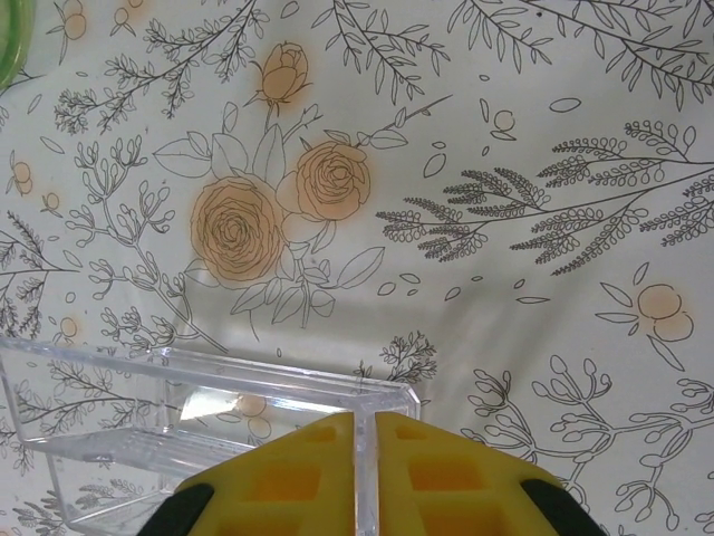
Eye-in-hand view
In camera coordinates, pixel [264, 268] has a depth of 157 mm.
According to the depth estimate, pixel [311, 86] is 143 mm from the camera.
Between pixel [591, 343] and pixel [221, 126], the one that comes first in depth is pixel [591, 343].
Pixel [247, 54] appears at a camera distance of 148 mm.
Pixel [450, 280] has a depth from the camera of 138 mm.
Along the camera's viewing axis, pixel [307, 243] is 151 mm out.
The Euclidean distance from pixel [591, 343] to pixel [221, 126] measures 141 mm.
